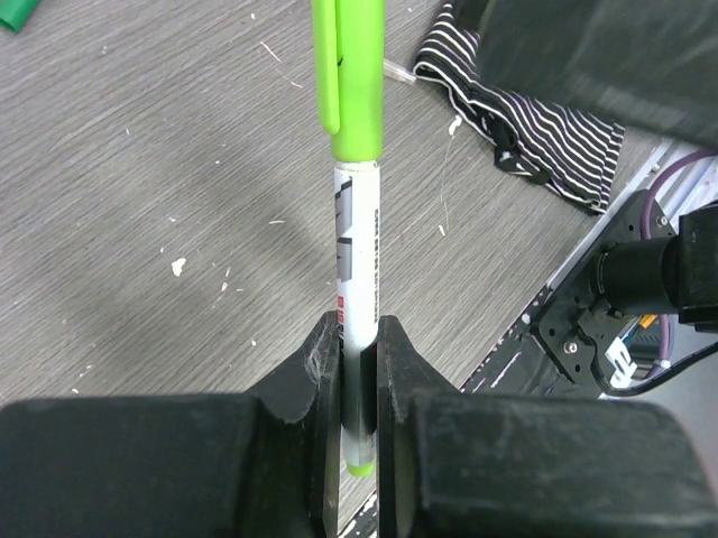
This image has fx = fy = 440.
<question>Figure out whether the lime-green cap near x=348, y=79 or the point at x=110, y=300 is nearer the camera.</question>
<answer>lime-green cap near x=348, y=79</answer>
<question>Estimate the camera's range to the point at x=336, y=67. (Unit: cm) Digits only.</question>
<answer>8.0</answer>
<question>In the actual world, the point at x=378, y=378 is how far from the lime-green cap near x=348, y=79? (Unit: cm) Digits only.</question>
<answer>5.9</answer>
